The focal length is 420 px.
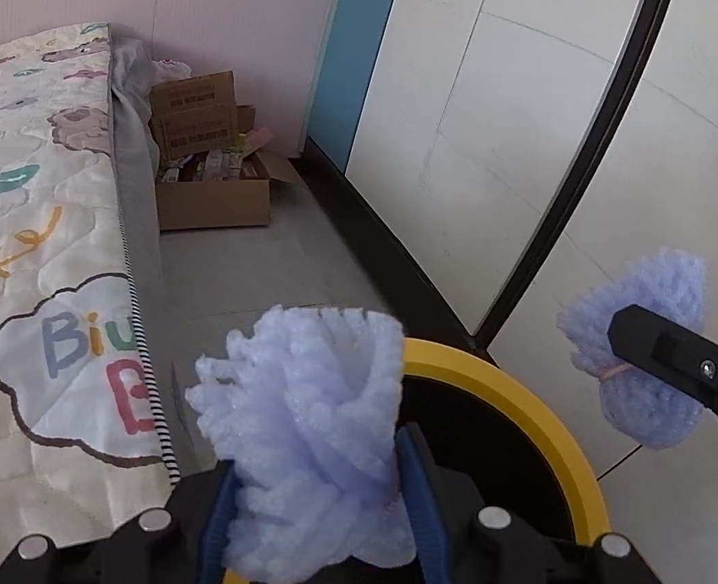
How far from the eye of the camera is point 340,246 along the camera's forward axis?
1.404 meters

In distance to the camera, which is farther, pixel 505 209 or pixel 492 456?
pixel 505 209

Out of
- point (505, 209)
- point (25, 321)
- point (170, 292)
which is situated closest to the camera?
point (25, 321)

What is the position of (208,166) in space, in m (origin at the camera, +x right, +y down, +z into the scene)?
(-0.505, -0.439, 1.334)

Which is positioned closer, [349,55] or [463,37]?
[463,37]

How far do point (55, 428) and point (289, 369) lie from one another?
0.156 m

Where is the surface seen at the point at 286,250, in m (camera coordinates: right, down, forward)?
(-0.228, -0.134, 1.317)

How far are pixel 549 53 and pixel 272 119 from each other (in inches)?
45.07

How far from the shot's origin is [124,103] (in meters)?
0.543

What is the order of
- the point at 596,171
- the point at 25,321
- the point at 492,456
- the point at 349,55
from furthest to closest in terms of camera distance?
the point at 349,55
the point at 596,171
the point at 492,456
the point at 25,321

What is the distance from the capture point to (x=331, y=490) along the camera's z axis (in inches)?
3.24

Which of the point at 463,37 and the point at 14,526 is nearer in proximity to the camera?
the point at 14,526

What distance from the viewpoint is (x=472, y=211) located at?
2.884 feet

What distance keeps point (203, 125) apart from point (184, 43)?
0.347m

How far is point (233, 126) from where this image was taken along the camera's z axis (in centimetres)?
124.9

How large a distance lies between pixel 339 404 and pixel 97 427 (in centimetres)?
15.3

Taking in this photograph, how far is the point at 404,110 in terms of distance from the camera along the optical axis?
1.039 meters

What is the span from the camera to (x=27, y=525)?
119mm

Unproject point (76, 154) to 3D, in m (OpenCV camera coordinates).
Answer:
(-0.298, -0.159, 0.363)

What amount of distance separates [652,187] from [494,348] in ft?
1.538

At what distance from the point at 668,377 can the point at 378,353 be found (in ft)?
0.328

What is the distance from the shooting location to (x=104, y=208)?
0.994 ft

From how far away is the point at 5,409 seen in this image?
0.154 metres
